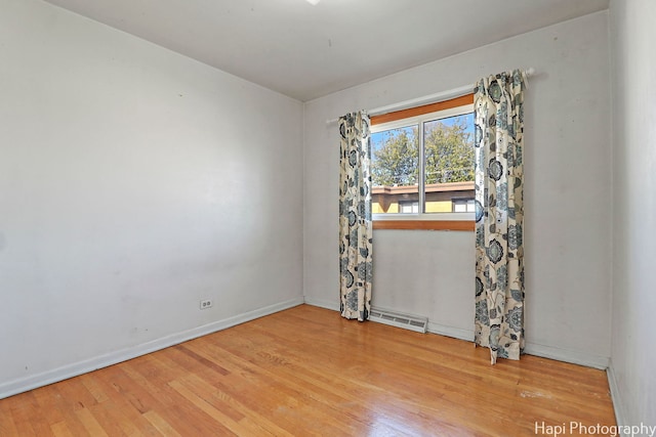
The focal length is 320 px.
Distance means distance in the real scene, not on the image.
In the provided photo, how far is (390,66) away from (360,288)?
86.8 inches

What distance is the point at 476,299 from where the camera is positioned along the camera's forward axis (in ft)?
8.46

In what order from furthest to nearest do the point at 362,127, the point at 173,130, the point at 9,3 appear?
the point at 362,127 → the point at 173,130 → the point at 9,3

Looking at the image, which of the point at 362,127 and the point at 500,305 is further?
the point at 362,127

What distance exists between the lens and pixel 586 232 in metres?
2.25

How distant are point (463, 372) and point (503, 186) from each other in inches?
54.3

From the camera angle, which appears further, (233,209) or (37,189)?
(233,209)

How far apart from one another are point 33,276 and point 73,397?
0.80 meters

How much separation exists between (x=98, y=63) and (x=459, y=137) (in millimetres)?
2952

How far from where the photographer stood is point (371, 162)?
331 centimetres

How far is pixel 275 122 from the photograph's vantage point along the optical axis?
143 inches

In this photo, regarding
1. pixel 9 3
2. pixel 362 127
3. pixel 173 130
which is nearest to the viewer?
pixel 9 3

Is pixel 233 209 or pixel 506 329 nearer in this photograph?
pixel 506 329

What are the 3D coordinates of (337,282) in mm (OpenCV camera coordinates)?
(113, 748, 3680)

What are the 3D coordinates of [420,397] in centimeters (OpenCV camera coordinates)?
(55, 107, 190)

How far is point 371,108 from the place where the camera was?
333 centimetres

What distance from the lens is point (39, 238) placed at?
2064 millimetres

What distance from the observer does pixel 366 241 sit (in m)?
3.28

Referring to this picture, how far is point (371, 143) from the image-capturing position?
3381 mm

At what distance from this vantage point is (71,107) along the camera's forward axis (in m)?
2.19

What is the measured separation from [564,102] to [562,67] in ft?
0.87

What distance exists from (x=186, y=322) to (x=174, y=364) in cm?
52

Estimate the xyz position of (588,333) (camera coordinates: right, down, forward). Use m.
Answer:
(1.84, 0.81, 2.24)
